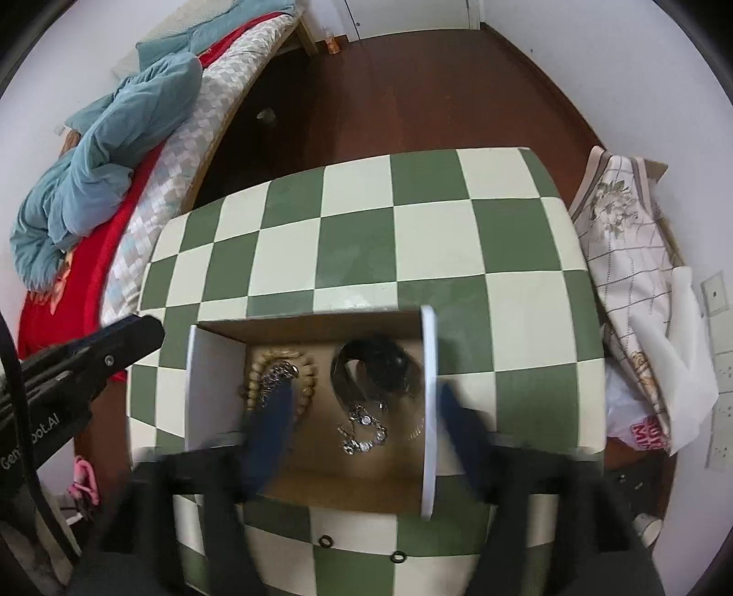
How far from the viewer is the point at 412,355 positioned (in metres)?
0.22

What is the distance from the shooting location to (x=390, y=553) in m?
0.17

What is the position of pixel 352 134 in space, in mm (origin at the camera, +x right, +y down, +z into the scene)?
(-47, -679, 936)

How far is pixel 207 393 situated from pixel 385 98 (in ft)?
4.18

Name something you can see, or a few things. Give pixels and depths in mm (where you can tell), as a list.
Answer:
- red cover [92, 257]
- black band [376, 358]
- tan bead bracelet [305, 367]
- silver crystal chain [364, 429]
- open cardboard box [312, 326]: 192 mm
- green-and-cream checkered table [358, 239]: 261 mm

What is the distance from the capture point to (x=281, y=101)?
1176mm

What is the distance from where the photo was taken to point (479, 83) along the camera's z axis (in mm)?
889

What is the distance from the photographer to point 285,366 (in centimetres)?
23.6

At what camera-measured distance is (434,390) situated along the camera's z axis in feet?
0.46

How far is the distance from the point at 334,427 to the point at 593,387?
0.726 ft

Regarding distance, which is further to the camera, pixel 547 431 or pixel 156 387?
pixel 156 387

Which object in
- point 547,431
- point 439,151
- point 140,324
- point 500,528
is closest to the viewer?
point 500,528

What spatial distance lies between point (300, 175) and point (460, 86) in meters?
1.14

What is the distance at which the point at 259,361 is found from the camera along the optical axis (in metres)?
0.25

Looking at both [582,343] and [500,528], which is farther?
[582,343]

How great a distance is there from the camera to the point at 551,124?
0.75 metres

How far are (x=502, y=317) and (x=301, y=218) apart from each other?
221 mm

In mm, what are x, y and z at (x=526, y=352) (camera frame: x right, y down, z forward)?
(128, 33, 195)
